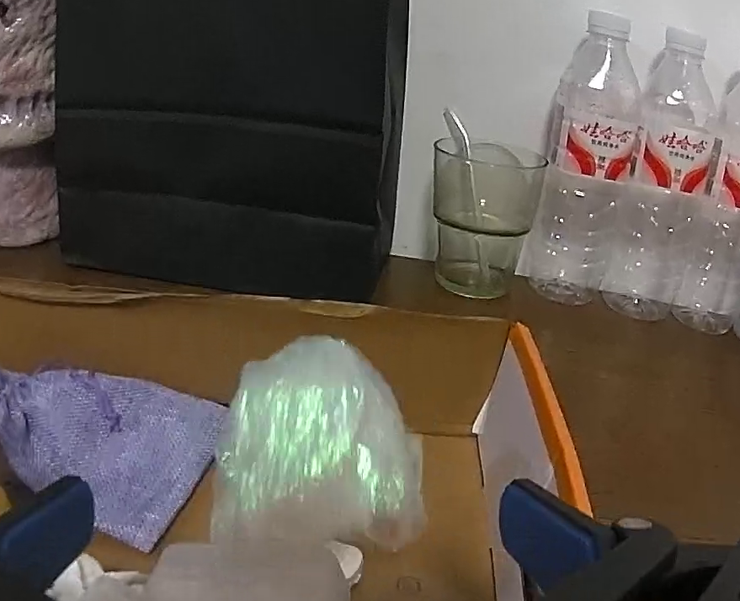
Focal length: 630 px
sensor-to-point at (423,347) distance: 30 cm
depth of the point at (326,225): 42 cm
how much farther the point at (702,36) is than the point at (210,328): 10 cm
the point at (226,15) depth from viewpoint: 38 cm
